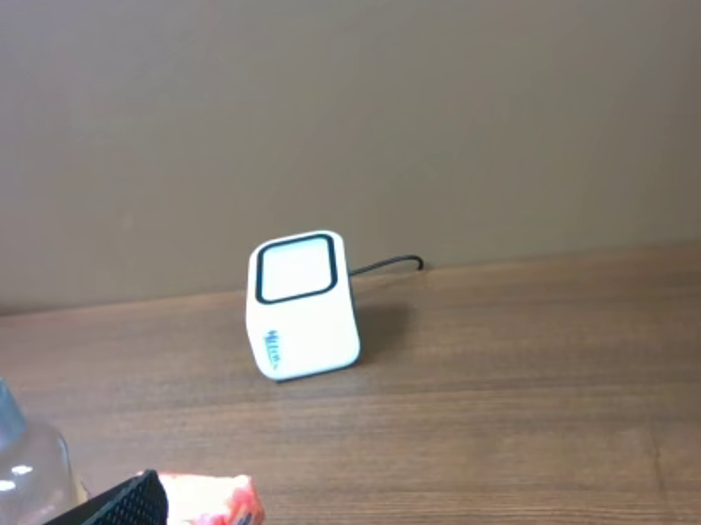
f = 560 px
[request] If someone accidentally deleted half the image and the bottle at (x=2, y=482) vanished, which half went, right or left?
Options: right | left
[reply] left
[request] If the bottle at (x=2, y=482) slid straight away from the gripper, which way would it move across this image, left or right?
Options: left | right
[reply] left
